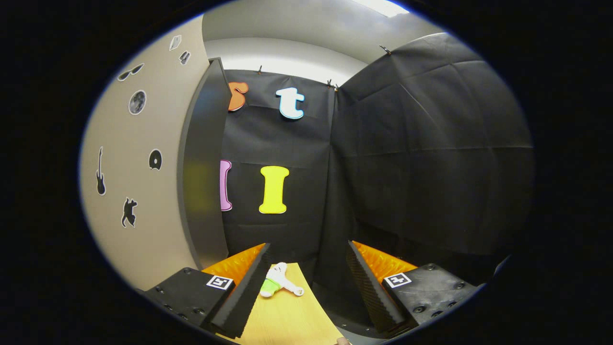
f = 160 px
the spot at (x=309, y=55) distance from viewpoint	48.5 in
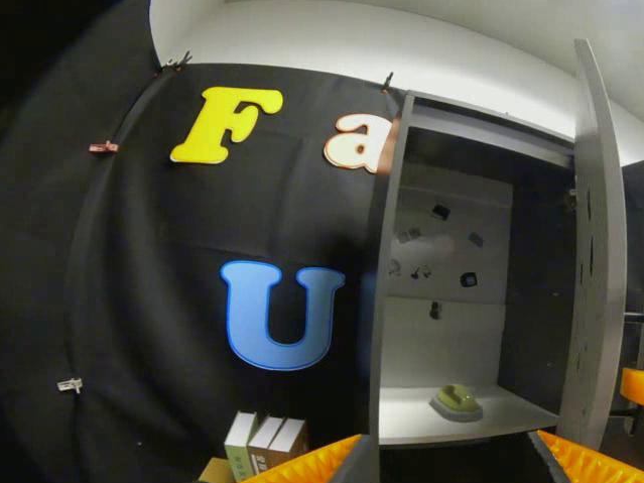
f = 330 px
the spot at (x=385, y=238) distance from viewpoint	17.8 in
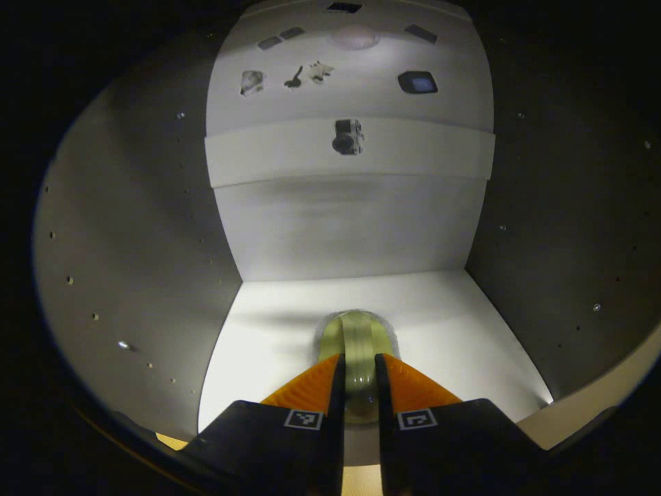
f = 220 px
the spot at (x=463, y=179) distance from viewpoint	9.9 in
